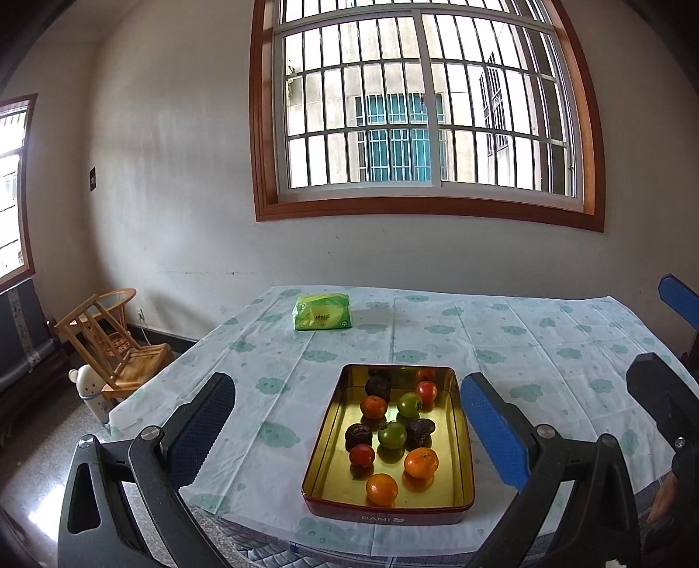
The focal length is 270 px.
**Question:** Calling sorted(objects, key=lambda o: o.y) on pixel coordinates with y pointing down, which is last, the green tomato seen at [394, 436] or the green tissue pack?
A: the green tomato
B: the green tissue pack
**Answer:** A

**Question:** If the arm drove the camera straight at either of the green tissue pack or the green tomato seen at [394, 436] at the same speed, which would leave less time to stop before impact?
A: the green tomato
B: the green tissue pack
**Answer:** A

**Question:** If the two were slid sideways, each keeping its distance from the camera, until they overlapped in the picture, which of the green tissue pack or the green tomato seen at [394, 436] would be partly hidden?
A: the green tissue pack
B: the green tomato
**Answer:** A

